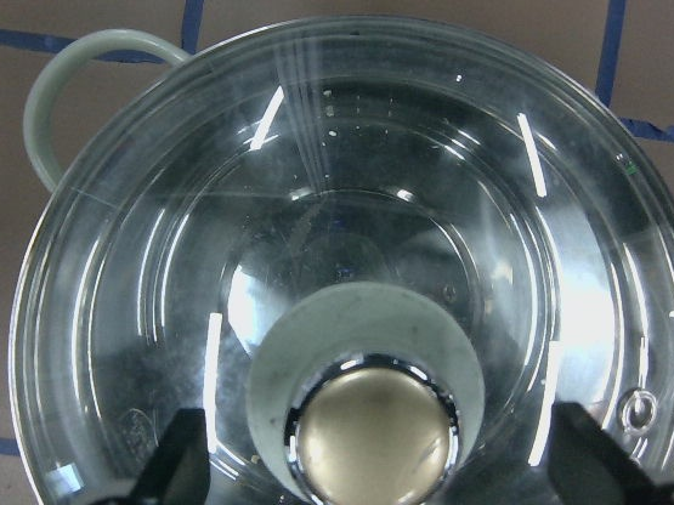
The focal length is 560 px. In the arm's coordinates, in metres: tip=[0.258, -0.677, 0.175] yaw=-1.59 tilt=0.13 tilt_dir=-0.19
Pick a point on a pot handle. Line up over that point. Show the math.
Pot handle: at (37, 131)
Where the gripper would land: (374, 416)
Gap right in the image ≈ -0.117 m
Gap up in the image ≈ 0.092 m
Image right, in the arm's axes = (cos(yaw), sin(yaw)) = (cos(-1.59), sin(-1.59)) = (-0.019, -1.000)
Image up, in the arm's axes = (-sin(yaw), cos(yaw)) = (1.000, -0.019)
Move = gap right × image right + gap up × image up = -0.117 × (-0.019, -1.000) + 0.092 × (1.000, -0.019) = (0.094, 0.115) m
Target = tip + move = (0.258, -0.677) + (0.094, 0.115) = (0.352, -0.562) m
Length of the move = √(0.094² + 0.115²) = 0.149 m
Already lined up (within 0.02 m)? 0.149 ≥ 0.02, so no
